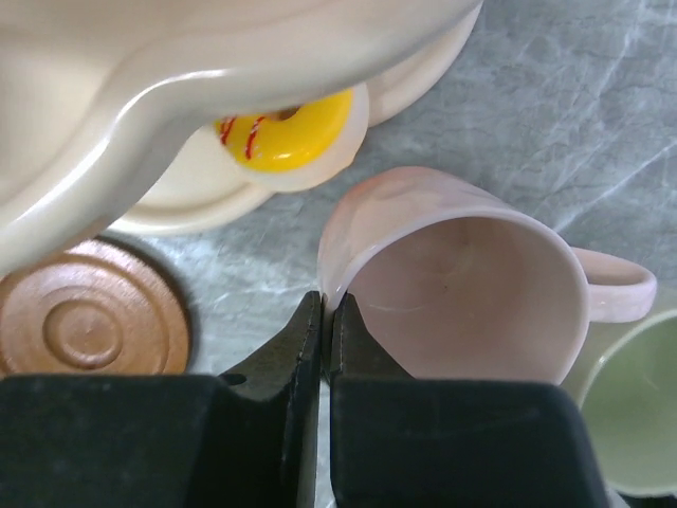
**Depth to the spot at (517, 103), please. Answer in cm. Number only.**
21.5

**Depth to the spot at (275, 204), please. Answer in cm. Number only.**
21.6

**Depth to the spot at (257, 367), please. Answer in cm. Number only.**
8.2

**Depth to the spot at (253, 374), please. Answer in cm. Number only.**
7.8

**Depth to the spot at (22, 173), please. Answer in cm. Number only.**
18.6

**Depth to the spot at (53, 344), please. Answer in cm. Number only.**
21.7

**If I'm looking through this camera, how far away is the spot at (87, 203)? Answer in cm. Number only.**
7.3

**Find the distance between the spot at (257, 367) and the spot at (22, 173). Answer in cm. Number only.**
17.6

